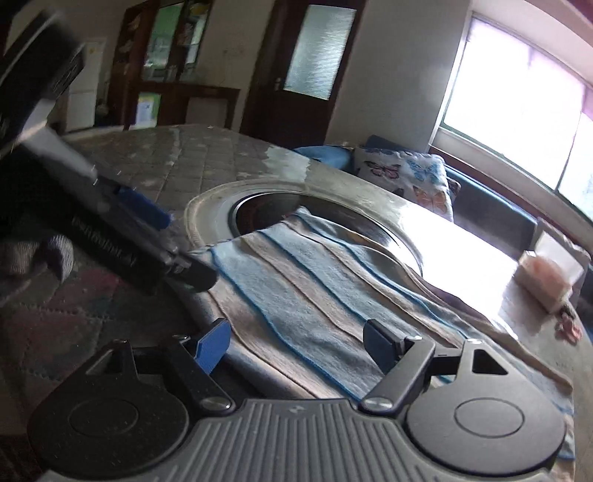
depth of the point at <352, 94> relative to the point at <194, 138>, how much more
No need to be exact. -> about 1.2 meters
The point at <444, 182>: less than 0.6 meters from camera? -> no
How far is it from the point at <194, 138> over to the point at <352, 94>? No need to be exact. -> about 1.7 meters
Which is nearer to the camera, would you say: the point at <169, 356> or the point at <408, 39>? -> the point at <169, 356>
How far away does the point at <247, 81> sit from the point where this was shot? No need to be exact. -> about 2.1 meters
